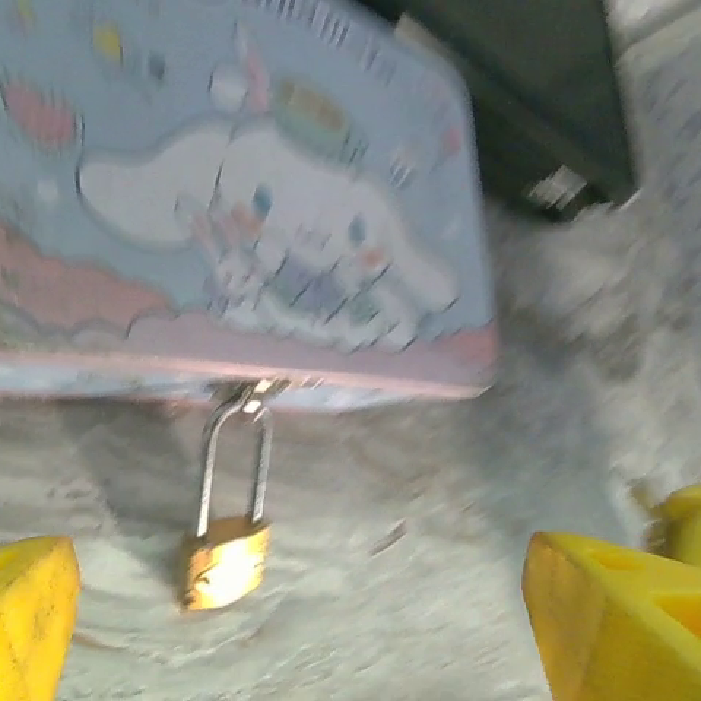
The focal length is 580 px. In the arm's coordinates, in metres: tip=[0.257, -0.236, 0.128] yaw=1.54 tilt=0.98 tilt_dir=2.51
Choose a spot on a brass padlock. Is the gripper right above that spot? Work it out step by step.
Brass padlock: pixel (222, 548)
Where the gripper would land: (66, 552)
Gap right in the picture ≈ 0.042 m
Gap up in the picture ≈ 0.001 m
Picture right, in the arm's axes = (cos(yaw), sin(yaw)) = (cos(1.54), sin(1.54)) = (0.031, 1.000)
Picture up, in the arm's axes = (-sin(yaw), cos(yaw)) = (-1.000, 0.031)
Move = gap right × picture right + gap up × picture up = 0.042 × (0.031, 1.000) + 0.001 × (-1.000, 0.031) = (0.000, 0.042) m
Goal = tip + move = (0.257, -0.236) + (0.000, 0.042) = (0.257, -0.194) m
Distance to move = √(0.000² + 0.042²) = 0.042 m
Lined up (within 0.02 m)? 0.042 ≥ 0.02, so no
